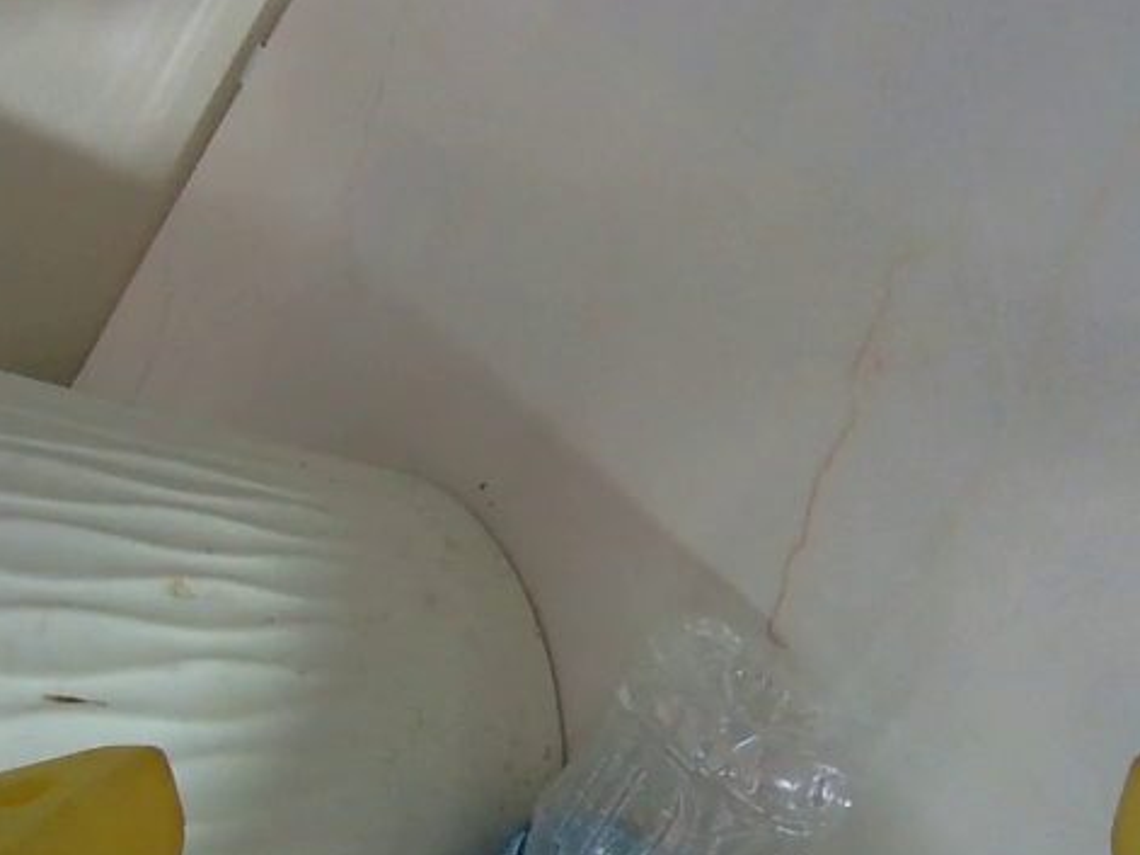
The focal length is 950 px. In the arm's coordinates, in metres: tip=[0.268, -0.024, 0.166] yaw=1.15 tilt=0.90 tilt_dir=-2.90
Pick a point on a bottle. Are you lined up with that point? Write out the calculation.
Bottle: at (664, 846)
Where the gripper would land if it went straight down: (1061, 721)
Offset right in the picture: about -0.070 m
Offset up in the picture: about -0.027 m
Picture right, in the arm's axes = (cos(yaw), sin(yaw)) = (cos(1.15), sin(1.15)) = (0.408, 0.913)
Picture up, in the arm's axes = (-sin(yaw), cos(yaw)) = (-0.913, 0.408)
Move = offset right * picture right + offset up * picture up = -0.070 * (0.408, 0.913) + (-0.027) * (-0.913, 0.408) = (-0.004, -0.075) m
Goal = tip + move = (0.268, -0.024) + (-0.004, -0.075) = (0.264, -0.099) m
Distance to move = sqrt((-0.004)^2 + (-0.075)^2) = 0.075 m
Lined up (within 0.02 m)? 0.075 >= 0.02, so no
